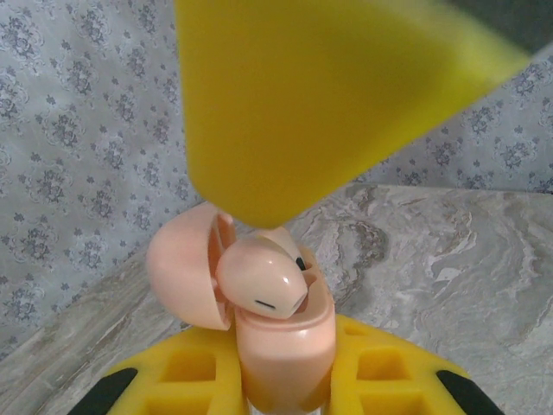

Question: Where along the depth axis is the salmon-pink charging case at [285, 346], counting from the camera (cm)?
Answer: As far as I can tell, the salmon-pink charging case at [285, 346] is 6.0 cm from the camera.

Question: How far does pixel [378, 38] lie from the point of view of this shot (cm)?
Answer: Looking through the camera, pixel [378, 38] is about 2.8 cm away.

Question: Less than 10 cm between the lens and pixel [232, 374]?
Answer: Yes.

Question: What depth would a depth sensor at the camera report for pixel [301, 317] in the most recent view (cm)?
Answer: The depth of pixel [301, 317] in the most recent view is 6.1 cm.

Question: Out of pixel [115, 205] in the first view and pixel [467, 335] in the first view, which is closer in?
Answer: Between pixel [115, 205] in the first view and pixel [467, 335] in the first view, the lens is nearest to pixel [467, 335] in the first view.

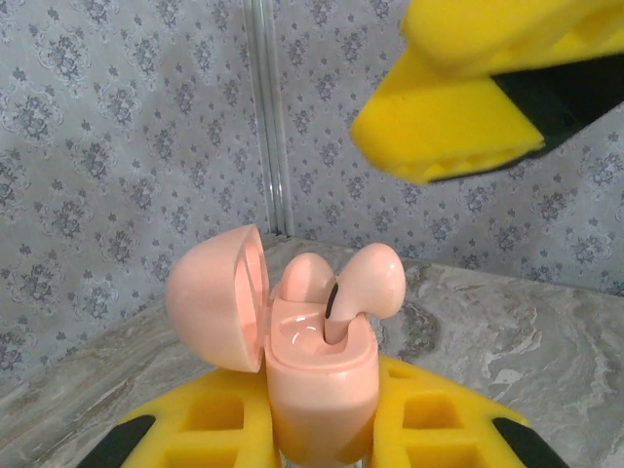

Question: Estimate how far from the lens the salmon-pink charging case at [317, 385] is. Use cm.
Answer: The range from the camera to the salmon-pink charging case at [317, 385] is 5.9 cm.

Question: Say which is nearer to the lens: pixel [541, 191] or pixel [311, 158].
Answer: Of pixel [541, 191] and pixel [311, 158], the camera is closer to pixel [541, 191].

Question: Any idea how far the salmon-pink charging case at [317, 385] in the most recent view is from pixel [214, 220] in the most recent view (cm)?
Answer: Pixel [214, 220] in the most recent view lies at a distance from the salmon-pink charging case at [317, 385] in the most recent view of about 70.5 cm.

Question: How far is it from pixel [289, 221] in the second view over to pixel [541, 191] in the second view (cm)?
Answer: Straight-line distance, pixel [289, 221] in the second view to pixel [541, 191] in the second view: 51.5 cm.

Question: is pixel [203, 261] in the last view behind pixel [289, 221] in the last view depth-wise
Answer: No.

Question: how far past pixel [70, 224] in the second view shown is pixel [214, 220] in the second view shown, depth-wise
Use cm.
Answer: The distance from the camera to pixel [214, 220] in the second view shown exceeds that to pixel [70, 224] in the second view shown by 23.0 cm.

